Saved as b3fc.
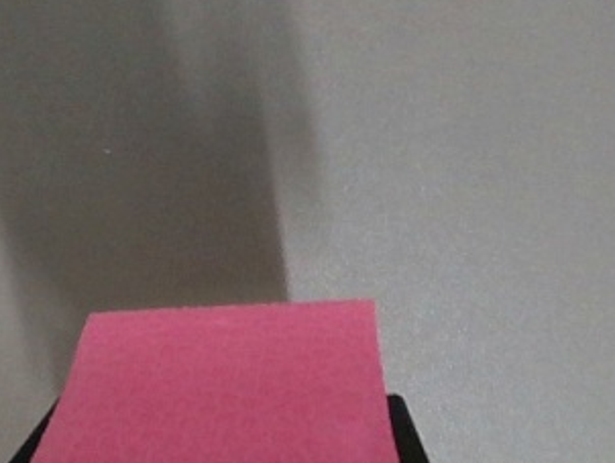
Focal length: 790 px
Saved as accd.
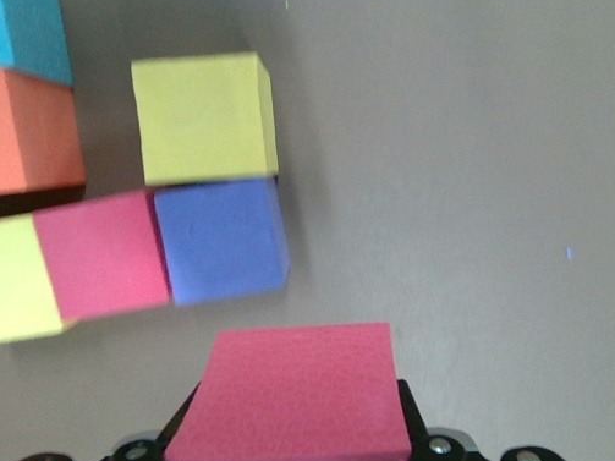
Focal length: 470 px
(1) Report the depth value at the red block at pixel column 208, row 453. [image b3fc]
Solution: 4.9 in.
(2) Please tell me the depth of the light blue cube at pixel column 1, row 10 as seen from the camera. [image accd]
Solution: 9.2 in.
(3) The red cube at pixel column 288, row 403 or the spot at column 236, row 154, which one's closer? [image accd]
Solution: The red cube at pixel column 288, row 403.
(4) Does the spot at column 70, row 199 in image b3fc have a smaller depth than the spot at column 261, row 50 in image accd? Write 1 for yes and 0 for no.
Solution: 1
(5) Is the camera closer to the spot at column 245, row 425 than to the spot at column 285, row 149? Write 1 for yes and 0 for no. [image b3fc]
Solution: 1
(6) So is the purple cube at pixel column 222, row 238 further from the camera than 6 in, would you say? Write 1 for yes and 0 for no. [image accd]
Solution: 1
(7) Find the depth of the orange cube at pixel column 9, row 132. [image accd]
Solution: 9.4 in.
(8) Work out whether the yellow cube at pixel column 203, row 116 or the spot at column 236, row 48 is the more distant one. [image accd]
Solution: The spot at column 236, row 48.
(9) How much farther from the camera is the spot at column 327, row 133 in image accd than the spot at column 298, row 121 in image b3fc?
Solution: 2.7 in.
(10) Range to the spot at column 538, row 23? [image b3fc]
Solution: 9.0 in.
